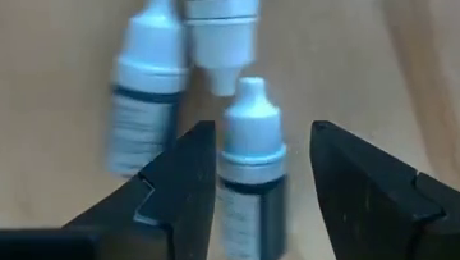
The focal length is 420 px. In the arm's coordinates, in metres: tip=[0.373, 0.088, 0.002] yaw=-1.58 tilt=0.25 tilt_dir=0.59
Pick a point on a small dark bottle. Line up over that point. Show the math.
Small dark bottle: pixel (253, 156)
Spot straight below the gripper: (273, 143)
Offset right in the image ≈ -0.005 m
Offset up in the image ≈ -0.002 m
Image right, in the arm's axes = (cos(yaw), sin(yaw)) = (cos(-1.58), sin(-1.58)) = (-0.009, -1.000)
Image up, in the arm's axes = (-sin(yaw), cos(yaw)) = (1.000, -0.009)
Move = offset right × image right + offset up × image up = -0.005 × (-0.009, -1.000) + (-0.002) × (1.000, -0.009) = (-0.002, 0.005) m
Target = tip + move = (0.373, 0.088) + (-0.002, 0.005) = (0.371, 0.093) m
Length of the move = √((-0.002)² + 0.005²) = 0.005 m
Lined up already (within 0.02 m)? 0.005 < 0.02, so yes
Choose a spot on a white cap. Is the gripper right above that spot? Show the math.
White cap: pixel (151, 63)
Spot straight below the gripper: (273, 143)
Offset right in the image ≈ -0.031 m
Offset up in the image ≈ 0.021 m
Image right, in the arm's axes = (cos(yaw), sin(yaw)) = (cos(-1.58), sin(-1.58)) = (-0.009, -1.000)
Image up, in the arm's axes = (-sin(yaw), cos(yaw)) = (1.000, -0.009)
Move = offset right × image right + offset up × image up = -0.031 × (-0.009, -1.000) + 0.021 × (1.000, -0.009) = (0.021, 0.031) m
Target = tip + move = (0.373, 0.088) + (0.021, 0.031) = (0.394, 0.119) m
Length of the move = √(0.021² + 0.031²) = 0.037 m
Lined up (within 0.02 m)? 0.037 ≥ 0.02, so no
